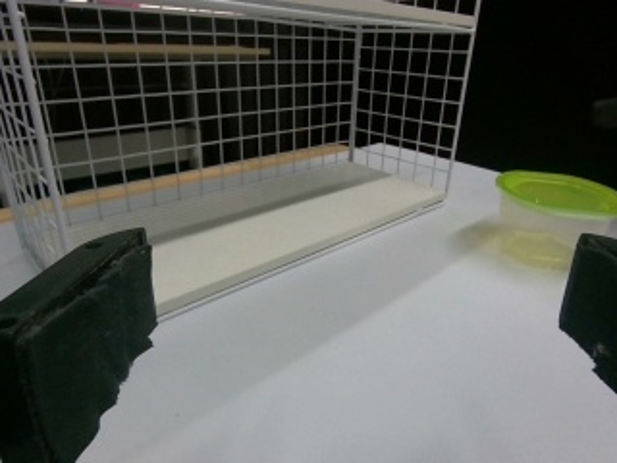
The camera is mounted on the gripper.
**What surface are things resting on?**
A plain white tabletop

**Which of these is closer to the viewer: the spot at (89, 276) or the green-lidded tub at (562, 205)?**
the spot at (89, 276)

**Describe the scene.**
A white wire-grid rack with pale shelf boards stands on a white surface, seen between two dark gripper fingers. To its right is a translucent plastic container with a bright green lid. The background is mostly dark, with some wooden bars visible behind the rack.

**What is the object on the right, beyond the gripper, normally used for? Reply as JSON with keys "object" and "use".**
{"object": "plastic container with a lid", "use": "storing food"}

